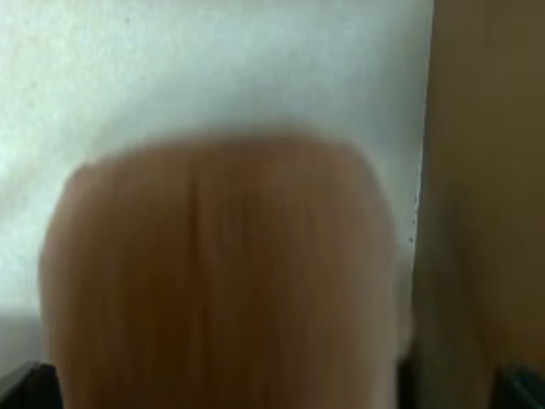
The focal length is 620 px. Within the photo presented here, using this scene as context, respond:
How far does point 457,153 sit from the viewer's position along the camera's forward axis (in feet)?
0.50

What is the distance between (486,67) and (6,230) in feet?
0.46

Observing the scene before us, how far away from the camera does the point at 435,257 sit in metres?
0.17

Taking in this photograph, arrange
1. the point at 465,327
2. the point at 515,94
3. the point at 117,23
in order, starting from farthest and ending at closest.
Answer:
the point at 117,23, the point at 465,327, the point at 515,94

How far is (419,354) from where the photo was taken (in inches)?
7.01

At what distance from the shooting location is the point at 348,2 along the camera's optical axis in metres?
0.18

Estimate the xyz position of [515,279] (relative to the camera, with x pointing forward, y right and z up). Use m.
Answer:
(0.116, 0.045, -0.014)

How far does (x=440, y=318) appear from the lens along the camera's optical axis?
161 millimetres

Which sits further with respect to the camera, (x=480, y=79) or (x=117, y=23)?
(x=117, y=23)

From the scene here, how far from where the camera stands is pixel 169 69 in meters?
0.18

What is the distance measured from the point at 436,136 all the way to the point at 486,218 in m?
0.04

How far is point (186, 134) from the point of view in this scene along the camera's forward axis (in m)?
0.18

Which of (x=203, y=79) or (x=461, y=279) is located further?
(x=203, y=79)

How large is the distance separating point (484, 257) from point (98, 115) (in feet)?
0.38

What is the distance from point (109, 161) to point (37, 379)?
9.7 cm

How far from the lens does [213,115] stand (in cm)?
18.3

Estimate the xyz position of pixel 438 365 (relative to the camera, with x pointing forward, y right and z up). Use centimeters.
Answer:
(16.2, 4.3, -4.1)

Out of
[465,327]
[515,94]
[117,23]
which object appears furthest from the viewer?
[117,23]

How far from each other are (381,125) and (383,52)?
0.02m

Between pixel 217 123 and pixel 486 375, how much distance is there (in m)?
0.10

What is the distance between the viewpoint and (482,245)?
13.4 centimetres

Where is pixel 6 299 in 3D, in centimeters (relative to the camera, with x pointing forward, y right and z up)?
(18.5, -7.9, -2.8)

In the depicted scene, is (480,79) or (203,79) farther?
(203,79)
